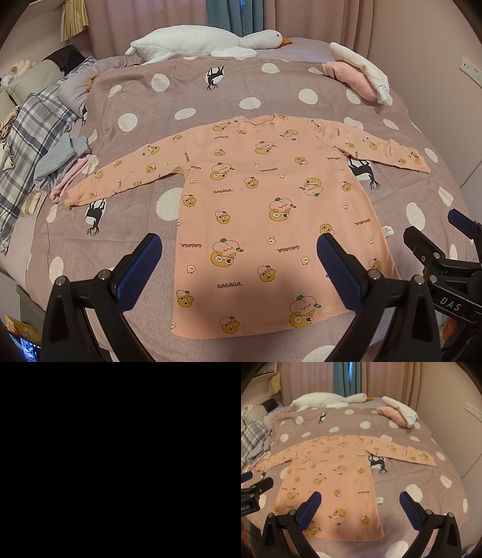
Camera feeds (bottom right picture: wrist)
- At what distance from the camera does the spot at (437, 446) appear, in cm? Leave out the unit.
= 44.3
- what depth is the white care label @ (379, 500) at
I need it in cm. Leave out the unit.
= 23.6
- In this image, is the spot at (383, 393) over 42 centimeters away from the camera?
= yes
